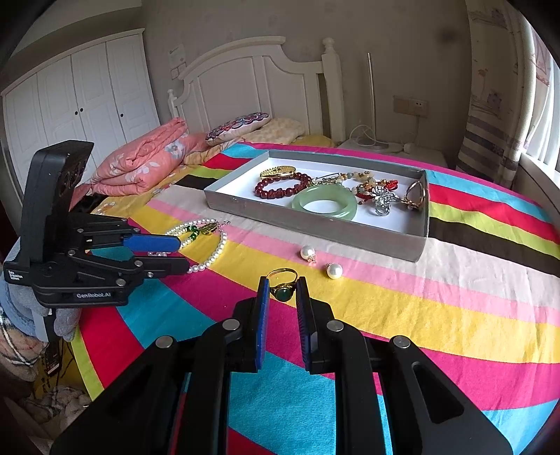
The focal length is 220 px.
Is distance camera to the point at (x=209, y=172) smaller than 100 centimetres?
yes
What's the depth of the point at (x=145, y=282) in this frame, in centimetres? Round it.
21
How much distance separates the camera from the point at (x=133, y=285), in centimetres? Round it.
13
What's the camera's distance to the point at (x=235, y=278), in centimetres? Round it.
20
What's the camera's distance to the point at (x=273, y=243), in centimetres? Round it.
24
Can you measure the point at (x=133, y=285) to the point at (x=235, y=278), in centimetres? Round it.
10
